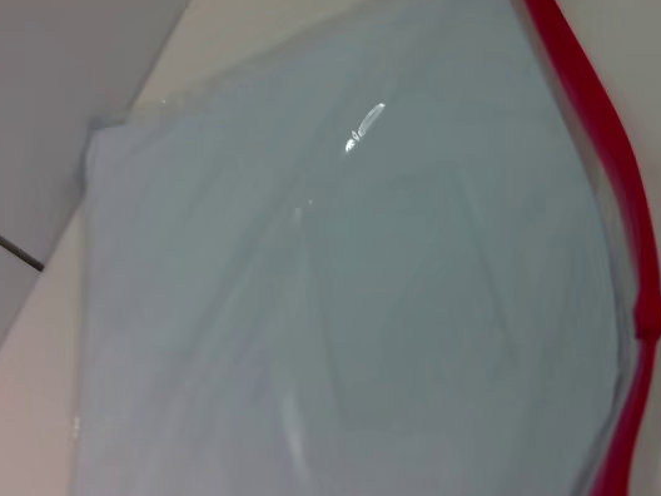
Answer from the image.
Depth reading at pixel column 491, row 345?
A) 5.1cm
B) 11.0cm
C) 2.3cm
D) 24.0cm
D
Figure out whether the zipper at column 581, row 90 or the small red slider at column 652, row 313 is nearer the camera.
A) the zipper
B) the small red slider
B
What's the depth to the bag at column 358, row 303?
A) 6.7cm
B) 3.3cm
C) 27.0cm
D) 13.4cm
C
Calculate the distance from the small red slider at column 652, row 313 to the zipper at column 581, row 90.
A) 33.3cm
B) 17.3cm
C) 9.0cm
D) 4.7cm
C
